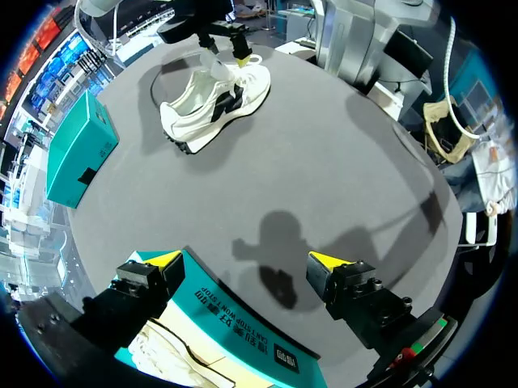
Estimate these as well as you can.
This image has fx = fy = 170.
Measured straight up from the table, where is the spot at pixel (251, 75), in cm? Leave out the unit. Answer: 6
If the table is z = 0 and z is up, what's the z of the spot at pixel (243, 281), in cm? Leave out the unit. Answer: 0
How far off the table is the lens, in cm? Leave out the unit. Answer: 30
